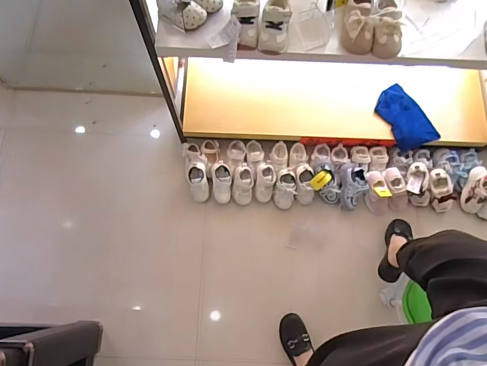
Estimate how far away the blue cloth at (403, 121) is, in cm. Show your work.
Edge pixels: (383, 90), (422, 145)
Actual span parallel to the image plane ≈ 25.1 cm
Span in the image = √((422 − 383)² + (145 − 90)²) = 67 px
Focal length ≈ 360 px
Depth = focal length × actual span / span in the image = 360 × 25.1 / 67 = 134.9 cm
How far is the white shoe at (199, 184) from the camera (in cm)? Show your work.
Edge pixels: (193, 161), (201, 202)
Actual span parallel to the image plane ≈ 15.2 cm
Span in the image = √((201 − 193)² + (202 − 161)²) = 42 px
Depth = focal length × actual span / span in the image = 360 × 15.2 / 42 = 130.3 cm
